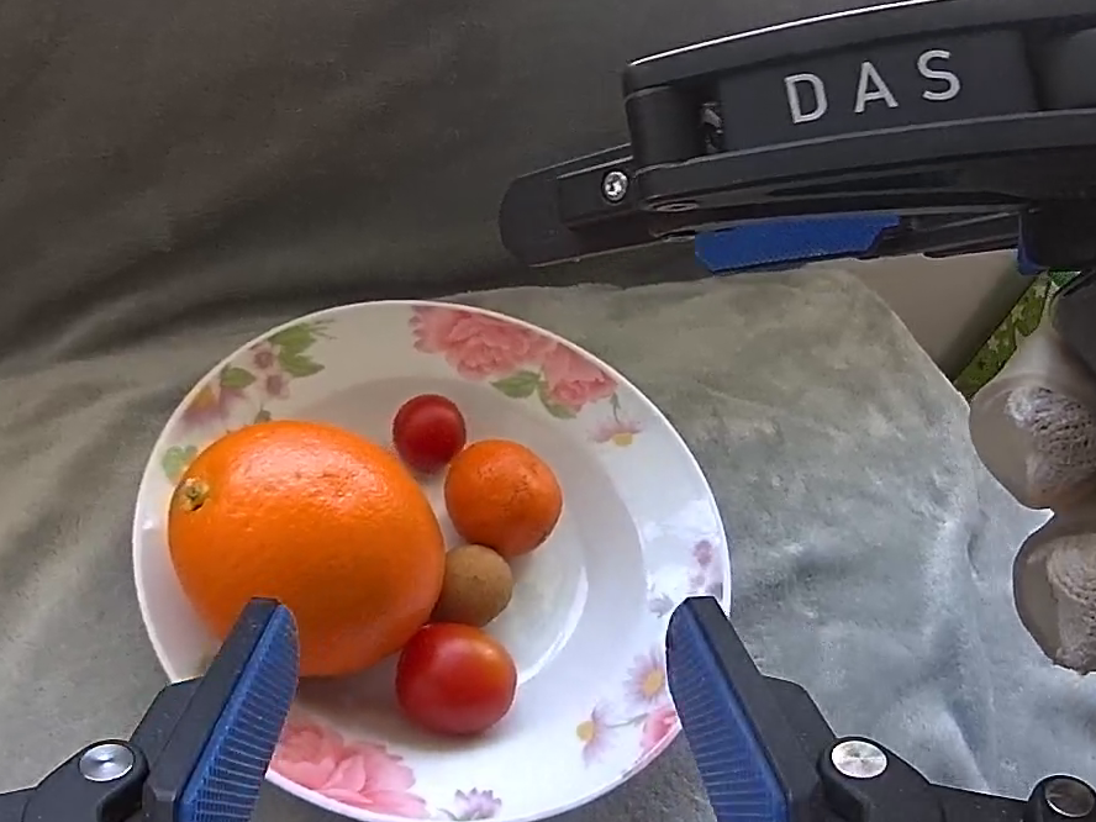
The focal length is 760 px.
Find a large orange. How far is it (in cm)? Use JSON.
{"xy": [309, 517], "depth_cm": 16.5}
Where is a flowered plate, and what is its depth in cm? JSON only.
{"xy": [637, 539], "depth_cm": 24.6}
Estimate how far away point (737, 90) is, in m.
0.084
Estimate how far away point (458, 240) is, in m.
0.323
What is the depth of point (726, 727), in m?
0.084
